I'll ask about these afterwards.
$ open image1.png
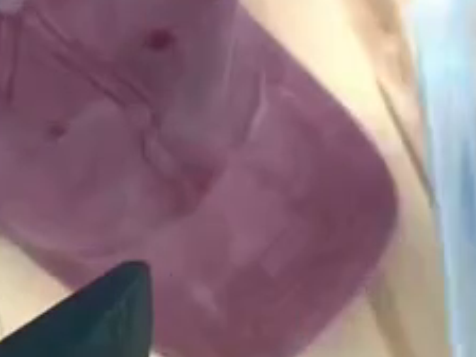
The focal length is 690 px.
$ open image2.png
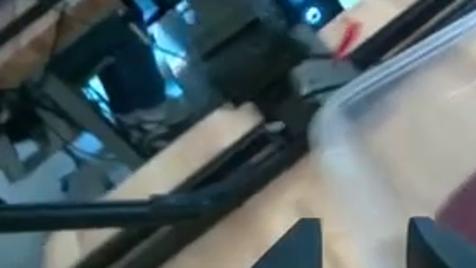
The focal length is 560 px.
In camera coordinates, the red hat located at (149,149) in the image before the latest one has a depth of 30.0 cm.
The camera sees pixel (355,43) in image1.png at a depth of 33.7 cm.
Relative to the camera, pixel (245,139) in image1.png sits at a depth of 30.7 cm.
